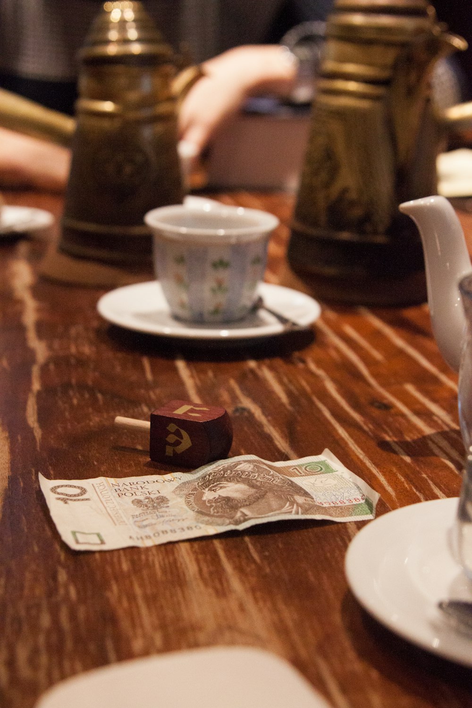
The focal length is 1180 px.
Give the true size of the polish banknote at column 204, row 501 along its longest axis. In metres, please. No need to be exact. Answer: 0.12 m
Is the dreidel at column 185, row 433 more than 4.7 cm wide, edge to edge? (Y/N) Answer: N
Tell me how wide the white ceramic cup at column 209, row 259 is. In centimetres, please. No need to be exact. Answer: 6 cm
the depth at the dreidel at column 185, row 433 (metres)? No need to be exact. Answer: 0.46 m
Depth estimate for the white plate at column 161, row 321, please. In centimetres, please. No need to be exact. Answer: 60 cm
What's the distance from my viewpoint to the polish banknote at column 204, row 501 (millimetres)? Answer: 433 mm
